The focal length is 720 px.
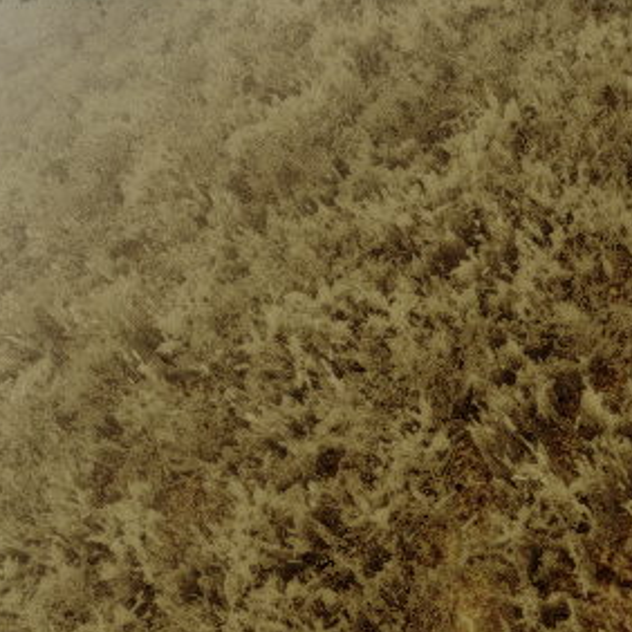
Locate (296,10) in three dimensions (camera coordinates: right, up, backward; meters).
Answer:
(-0.19, 2.96, -6.63)

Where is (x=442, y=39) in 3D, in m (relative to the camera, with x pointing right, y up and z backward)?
(0.99, 2.20, -5.50)

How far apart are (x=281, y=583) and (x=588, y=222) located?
217 cm

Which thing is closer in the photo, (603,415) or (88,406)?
(603,415)

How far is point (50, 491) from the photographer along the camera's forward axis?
4.44 metres

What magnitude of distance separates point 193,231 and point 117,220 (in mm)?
863

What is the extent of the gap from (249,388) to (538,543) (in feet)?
6.29

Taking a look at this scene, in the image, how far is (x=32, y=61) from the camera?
11.5 meters

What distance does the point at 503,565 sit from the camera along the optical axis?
10.1 feet

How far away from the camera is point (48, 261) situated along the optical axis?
22.8 ft

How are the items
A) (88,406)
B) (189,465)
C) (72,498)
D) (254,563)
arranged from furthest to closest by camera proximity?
(88,406) > (72,498) > (189,465) > (254,563)

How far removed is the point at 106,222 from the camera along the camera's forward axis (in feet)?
20.7

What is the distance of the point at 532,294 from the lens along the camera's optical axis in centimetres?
354

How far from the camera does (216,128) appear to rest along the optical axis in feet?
21.3

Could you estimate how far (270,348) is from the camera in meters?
4.23

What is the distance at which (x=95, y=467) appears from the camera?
4.95m

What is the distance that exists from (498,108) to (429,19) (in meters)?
1.51

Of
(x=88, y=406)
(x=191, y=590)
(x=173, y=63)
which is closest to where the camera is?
(x=191, y=590)

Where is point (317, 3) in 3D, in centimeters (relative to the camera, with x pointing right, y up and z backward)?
(0, 305, -669)

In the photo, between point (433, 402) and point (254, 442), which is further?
point (254, 442)

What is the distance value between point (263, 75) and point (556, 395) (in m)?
4.56

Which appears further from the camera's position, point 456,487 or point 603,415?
point 456,487

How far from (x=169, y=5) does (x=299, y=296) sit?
22.7 ft
